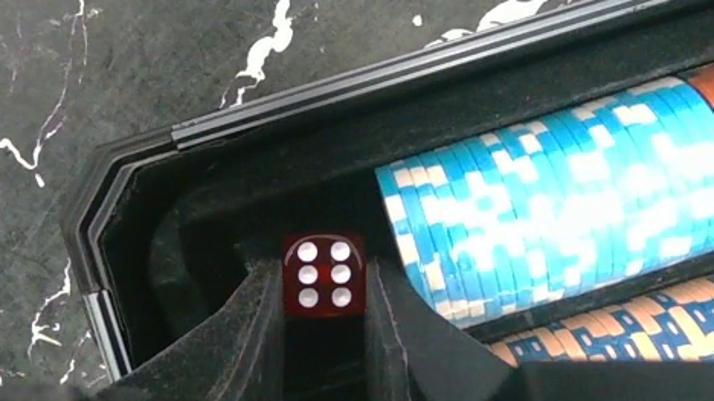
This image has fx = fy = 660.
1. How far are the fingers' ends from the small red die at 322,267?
0.8 cm.
